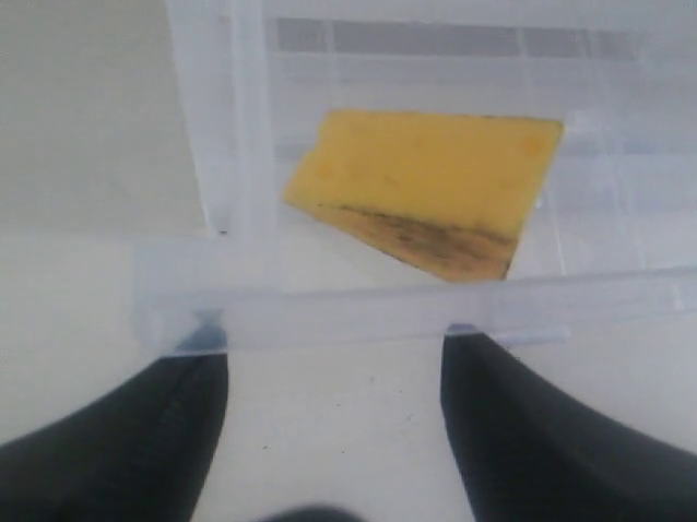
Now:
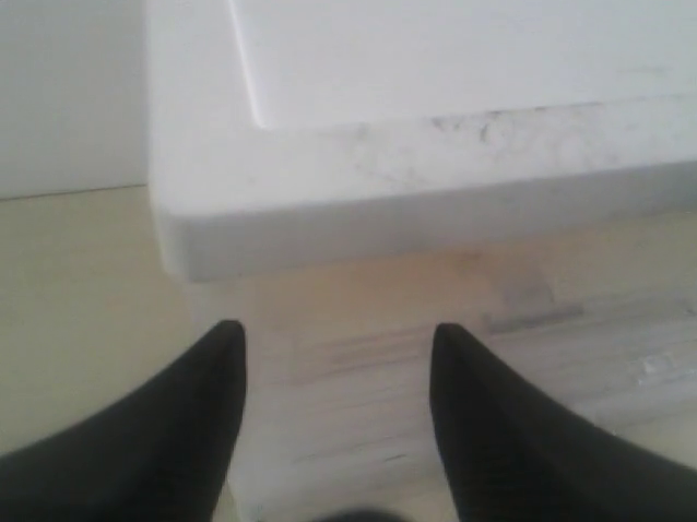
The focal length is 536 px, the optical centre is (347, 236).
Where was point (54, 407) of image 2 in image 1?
[65, 143]
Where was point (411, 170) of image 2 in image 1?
out of view
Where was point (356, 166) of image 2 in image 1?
out of view
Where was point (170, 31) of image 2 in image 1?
out of view
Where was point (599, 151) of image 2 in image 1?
out of view
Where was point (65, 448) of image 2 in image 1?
on the gripper
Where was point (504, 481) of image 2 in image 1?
on the gripper
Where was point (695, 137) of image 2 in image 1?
out of view
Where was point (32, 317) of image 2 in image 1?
[46, 64]
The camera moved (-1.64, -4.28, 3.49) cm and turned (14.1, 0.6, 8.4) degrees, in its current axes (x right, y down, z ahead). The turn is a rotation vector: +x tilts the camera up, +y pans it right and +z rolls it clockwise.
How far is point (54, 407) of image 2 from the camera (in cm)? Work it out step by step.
Match in image 1: (65, 143)
Lens distortion: small
Without the rotation = (65, 143) rotated by (-14.1, -0.6, -8.4) degrees = (58, 318)
Parallax in y = 318 - 407 = -89 px
Pixels from centre = 318 - 236 = 82 px
Depth = (focal length × move down - pixels from centre × move ahead) / parallax = (536 × (-4.28) - 82 × 3.49) / (-89) = (-2294.08 - 286.18) / (-89) = -2580.26 / (-89) = 29.0 cm
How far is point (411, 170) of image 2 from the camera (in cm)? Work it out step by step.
Match in image 1: out of view, so can't triangulate
Estimated depth ≈ 9.9 cm
